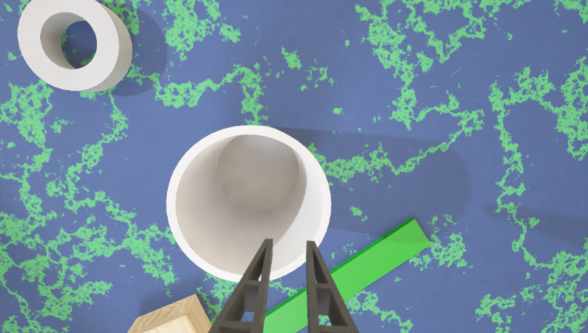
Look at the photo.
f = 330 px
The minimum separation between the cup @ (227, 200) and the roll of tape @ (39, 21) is 8 centimetres.
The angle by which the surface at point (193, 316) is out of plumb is 0°.
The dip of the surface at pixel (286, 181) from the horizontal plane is 0°.
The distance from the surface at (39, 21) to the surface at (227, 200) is 15 centimetres.
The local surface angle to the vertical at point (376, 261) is 90°.
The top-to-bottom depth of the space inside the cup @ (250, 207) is 8 centimetres.
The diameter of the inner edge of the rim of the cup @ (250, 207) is 6 centimetres.
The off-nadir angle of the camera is 11°.
